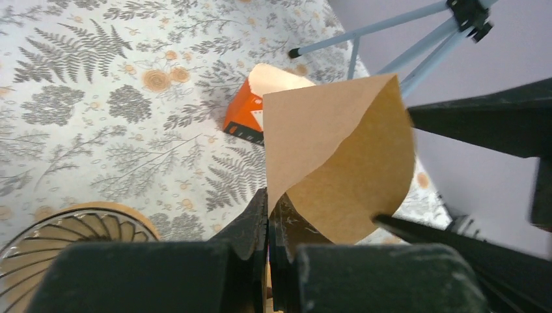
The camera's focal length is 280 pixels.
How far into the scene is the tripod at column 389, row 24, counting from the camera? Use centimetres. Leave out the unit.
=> 43.9
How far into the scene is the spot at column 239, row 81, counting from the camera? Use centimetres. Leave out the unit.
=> 52.1
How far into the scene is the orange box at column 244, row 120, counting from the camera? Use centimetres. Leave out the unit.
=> 43.0
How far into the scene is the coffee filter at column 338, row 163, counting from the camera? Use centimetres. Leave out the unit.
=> 13.9
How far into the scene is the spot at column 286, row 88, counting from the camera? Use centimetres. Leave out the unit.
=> 40.7
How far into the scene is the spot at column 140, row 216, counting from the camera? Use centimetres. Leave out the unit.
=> 28.0
